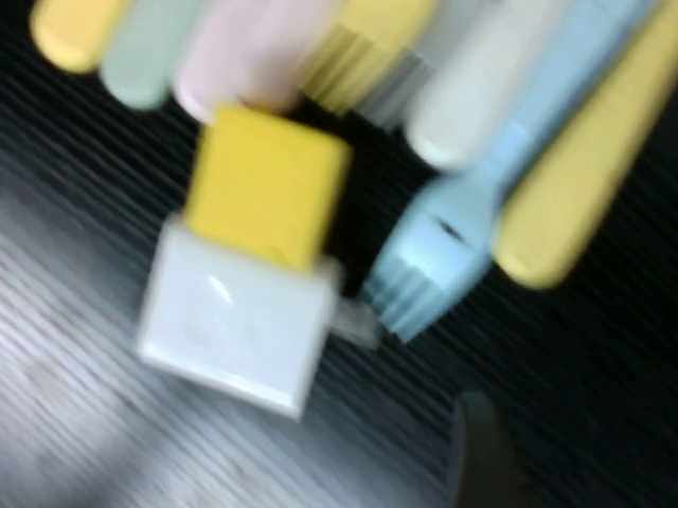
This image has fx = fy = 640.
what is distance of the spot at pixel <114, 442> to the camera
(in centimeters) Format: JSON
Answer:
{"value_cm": 24.5}
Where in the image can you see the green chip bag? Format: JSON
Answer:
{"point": null}
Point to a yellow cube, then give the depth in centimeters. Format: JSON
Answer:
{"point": [266, 185], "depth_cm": 18.2}
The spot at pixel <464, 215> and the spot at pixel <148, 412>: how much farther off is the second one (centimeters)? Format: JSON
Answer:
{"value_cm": 3.3}
